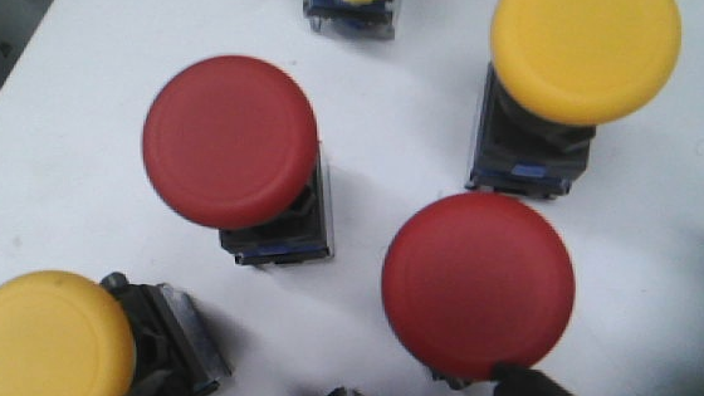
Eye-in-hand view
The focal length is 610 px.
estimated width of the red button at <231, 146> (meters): 0.037
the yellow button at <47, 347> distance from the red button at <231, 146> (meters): 0.057
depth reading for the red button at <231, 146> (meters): 0.131
